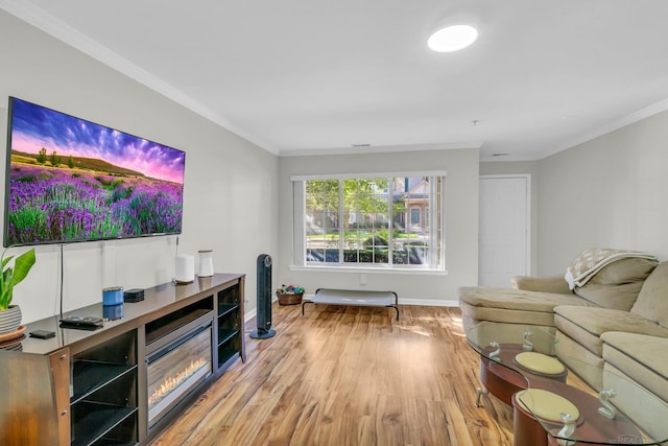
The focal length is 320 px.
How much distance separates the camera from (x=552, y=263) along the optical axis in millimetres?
4805

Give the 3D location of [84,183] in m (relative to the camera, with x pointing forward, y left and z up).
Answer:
(1.79, 1.41, 0.22)

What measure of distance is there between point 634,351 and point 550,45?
6.42 ft

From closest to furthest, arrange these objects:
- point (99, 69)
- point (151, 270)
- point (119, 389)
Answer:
point (119, 389)
point (99, 69)
point (151, 270)

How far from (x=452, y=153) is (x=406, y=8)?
324 cm

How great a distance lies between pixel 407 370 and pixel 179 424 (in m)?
1.74

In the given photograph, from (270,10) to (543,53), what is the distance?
170cm

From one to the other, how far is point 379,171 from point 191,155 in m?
2.72

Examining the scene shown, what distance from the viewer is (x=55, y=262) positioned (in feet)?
5.67

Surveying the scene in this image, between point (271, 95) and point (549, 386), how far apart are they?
9.14ft

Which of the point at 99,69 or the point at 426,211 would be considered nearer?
the point at 99,69

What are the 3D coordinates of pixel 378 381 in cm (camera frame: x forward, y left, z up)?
(249, -35, -125)

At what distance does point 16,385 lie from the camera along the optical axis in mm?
1294

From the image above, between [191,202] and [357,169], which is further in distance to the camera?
[357,169]

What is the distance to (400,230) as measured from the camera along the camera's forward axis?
4781 millimetres

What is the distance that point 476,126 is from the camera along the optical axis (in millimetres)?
3635

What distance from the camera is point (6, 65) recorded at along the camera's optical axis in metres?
1.52

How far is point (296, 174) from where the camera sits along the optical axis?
4.99 metres

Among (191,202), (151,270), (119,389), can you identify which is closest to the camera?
(119,389)

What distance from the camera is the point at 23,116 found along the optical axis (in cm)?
147

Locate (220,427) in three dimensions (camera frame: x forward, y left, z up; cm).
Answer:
(195, 70, -126)

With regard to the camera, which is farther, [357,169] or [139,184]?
[357,169]

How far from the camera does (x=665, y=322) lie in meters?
2.34
